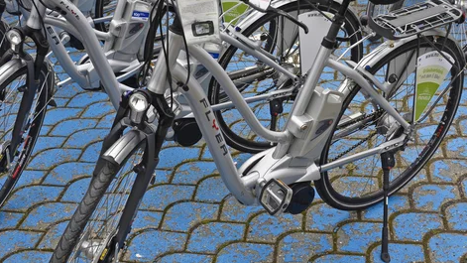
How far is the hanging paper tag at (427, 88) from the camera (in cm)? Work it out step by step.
Endpoints: (452, 58), (413, 120)
True size: about 35.5 cm
Size in pixels = sqrt((452 - 413)^2 + (120 - 58)^2) = 73 px
Focal length: about 710 px
Depth = focal length * true size / size in pixels = 710 * 35.5 / 73 = 345.3 cm
